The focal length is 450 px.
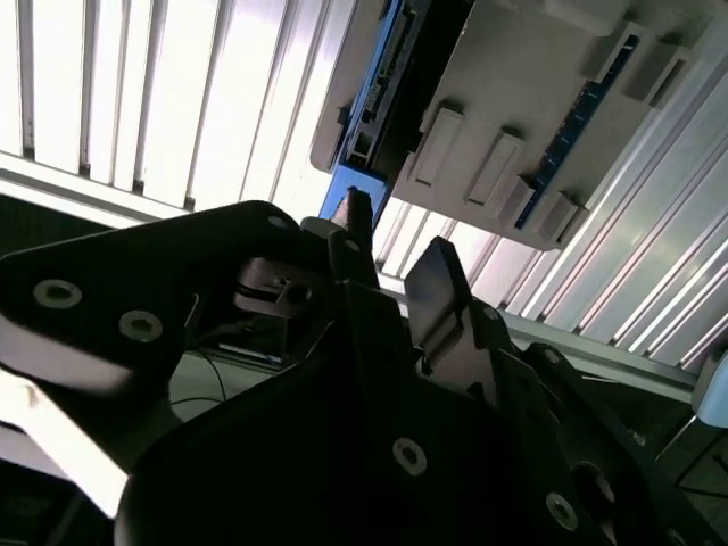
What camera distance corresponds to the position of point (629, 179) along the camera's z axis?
1.099 feet

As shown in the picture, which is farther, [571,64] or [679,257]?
[679,257]

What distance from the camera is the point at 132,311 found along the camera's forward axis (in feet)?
0.230

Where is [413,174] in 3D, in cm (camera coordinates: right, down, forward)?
(3.6, -6.8, 31.9)

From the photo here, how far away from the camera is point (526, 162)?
322 mm

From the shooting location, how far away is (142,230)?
86 mm

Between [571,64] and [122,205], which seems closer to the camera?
[571,64]

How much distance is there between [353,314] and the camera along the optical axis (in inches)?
3.39

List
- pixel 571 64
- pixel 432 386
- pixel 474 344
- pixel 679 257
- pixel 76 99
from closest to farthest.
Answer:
pixel 432 386, pixel 474 344, pixel 571 64, pixel 76 99, pixel 679 257

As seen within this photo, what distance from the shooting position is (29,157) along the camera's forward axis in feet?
1.098

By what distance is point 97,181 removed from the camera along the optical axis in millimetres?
344

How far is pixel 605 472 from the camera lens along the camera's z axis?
0.311 ft

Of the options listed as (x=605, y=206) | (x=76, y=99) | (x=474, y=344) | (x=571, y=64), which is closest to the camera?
(x=474, y=344)

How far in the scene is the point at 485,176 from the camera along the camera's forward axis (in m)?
0.322

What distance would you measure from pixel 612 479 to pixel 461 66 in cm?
26.3

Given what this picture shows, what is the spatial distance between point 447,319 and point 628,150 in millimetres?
280

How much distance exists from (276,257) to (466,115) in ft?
0.798

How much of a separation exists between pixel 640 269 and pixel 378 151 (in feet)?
1.015

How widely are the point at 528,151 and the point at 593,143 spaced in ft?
0.149

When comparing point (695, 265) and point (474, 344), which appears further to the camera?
point (695, 265)

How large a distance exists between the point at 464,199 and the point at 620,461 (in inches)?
10.19

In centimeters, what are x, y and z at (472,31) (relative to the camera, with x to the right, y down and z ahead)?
(6.9, -14.9, 27.8)

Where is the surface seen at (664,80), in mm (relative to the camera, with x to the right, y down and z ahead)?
(186, -117, 273)
